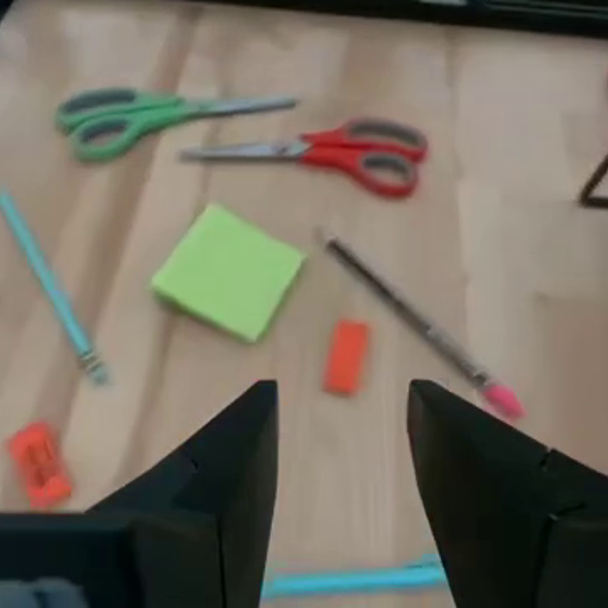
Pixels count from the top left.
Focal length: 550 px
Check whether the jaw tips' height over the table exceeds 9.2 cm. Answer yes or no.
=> yes
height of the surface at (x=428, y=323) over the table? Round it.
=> 0 cm
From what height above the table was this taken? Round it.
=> 31 cm
